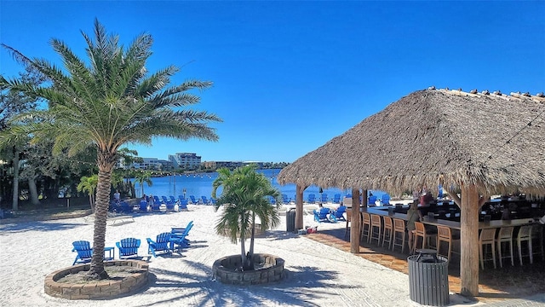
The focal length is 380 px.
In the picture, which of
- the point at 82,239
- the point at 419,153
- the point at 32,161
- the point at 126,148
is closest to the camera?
the point at 419,153

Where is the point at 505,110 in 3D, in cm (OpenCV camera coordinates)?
(615, -114, 1002)

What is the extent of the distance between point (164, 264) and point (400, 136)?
7101 millimetres

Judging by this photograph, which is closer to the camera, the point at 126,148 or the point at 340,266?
the point at 340,266

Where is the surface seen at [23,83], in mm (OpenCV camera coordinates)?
(-5099, -1421, 7766)

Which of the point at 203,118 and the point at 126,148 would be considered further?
the point at 126,148

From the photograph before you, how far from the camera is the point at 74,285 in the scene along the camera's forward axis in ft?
24.7

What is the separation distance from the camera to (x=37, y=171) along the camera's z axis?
2341 cm

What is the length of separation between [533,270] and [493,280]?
1.45 metres

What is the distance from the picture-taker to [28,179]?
23.1 m

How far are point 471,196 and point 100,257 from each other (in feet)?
25.1

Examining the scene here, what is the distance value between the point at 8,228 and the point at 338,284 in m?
16.1

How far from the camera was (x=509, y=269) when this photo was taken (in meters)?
8.73

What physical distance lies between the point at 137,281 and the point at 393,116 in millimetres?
8203

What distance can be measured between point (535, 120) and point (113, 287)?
1062cm

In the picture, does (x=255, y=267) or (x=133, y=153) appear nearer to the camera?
(x=255, y=267)

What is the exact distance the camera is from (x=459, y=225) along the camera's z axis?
8.92 metres

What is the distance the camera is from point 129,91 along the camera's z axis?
8797 mm

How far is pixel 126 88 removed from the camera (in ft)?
27.9

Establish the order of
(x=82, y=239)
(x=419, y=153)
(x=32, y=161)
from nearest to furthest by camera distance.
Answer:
(x=419, y=153)
(x=82, y=239)
(x=32, y=161)

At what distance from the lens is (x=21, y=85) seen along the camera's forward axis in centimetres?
766

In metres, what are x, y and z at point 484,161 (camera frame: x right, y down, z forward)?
(3.78, 0.14, 6.78)

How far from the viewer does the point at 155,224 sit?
18.3 m
